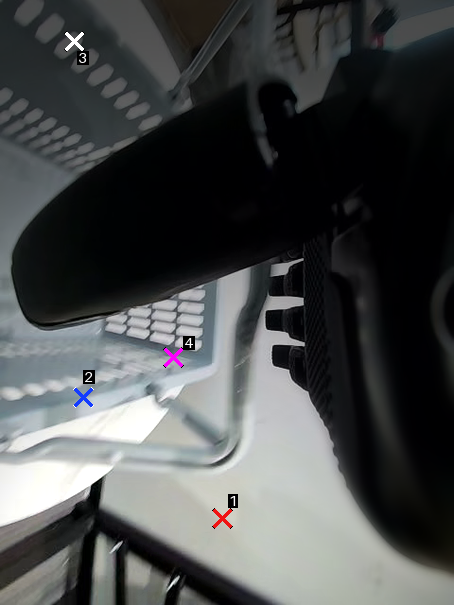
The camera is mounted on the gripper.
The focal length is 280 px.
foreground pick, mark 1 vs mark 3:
Mark 3.
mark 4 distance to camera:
34.4 cm.
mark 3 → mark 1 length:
85.5 cm.
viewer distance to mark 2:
20.1 cm.
